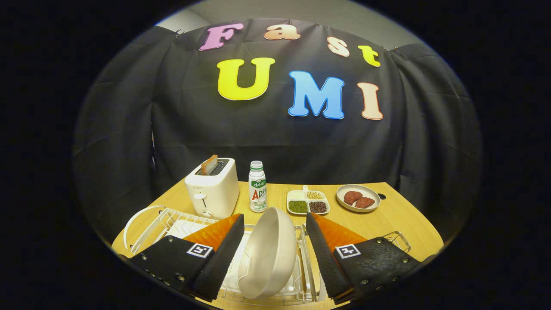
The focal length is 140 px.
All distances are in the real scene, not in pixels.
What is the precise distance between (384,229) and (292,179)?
0.591 metres

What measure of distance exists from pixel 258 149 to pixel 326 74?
0.647 meters

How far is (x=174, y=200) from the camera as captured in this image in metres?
0.437

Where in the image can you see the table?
(404, 219)

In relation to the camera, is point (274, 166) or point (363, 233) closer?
point (363, 233)

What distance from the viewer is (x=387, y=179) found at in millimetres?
814

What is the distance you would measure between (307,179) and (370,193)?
389 mm

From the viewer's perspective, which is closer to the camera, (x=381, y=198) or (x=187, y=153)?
(x=381, y=198)

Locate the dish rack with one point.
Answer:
[172, 221]

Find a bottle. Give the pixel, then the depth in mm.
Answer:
[258,187], 397 mm

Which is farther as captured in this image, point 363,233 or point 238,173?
point 238,173

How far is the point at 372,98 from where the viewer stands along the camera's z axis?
0.690m

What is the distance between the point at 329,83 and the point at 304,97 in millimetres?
198

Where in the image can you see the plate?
(267, 254)

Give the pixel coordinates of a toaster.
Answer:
(212,187)

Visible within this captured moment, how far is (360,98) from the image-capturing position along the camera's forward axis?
27.37 inches

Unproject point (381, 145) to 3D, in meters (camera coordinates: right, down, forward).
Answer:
(0.685, -0.117, 0.757)

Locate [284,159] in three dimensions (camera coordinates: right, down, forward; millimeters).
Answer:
(32, -4, 781)

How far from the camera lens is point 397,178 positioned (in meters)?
0.779

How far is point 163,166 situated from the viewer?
2.188 feet

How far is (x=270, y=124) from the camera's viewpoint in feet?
2.348

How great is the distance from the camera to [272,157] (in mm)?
771
